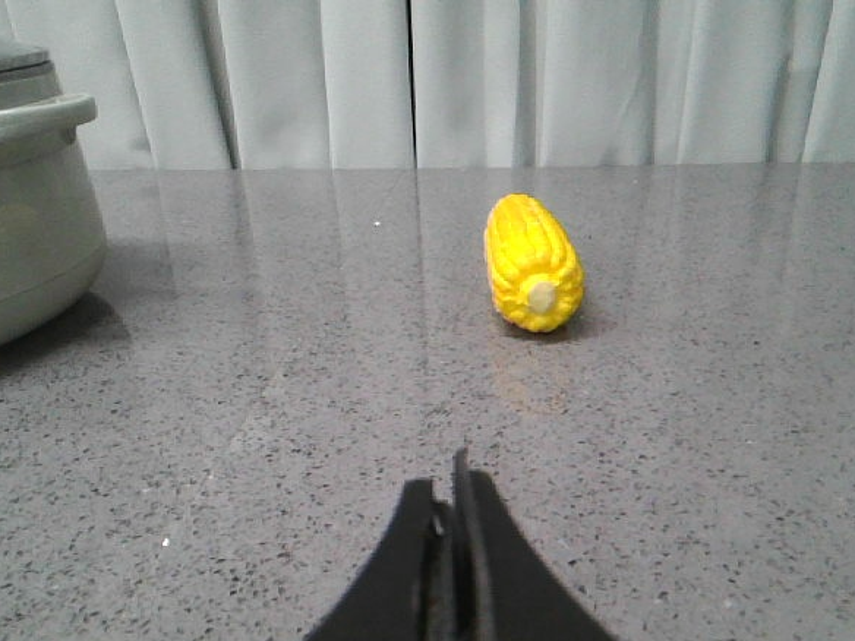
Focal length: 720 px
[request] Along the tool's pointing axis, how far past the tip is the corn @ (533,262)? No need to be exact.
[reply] Close to 25 cm.
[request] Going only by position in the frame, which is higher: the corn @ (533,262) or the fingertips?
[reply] In the frame, the corn @ (533,262) appears higher than the fingertips.
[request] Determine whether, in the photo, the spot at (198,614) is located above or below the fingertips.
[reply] The spot at (198,614) appears below the fingertips in the photo.
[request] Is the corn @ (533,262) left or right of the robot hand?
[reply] Right, as far as I can tell.
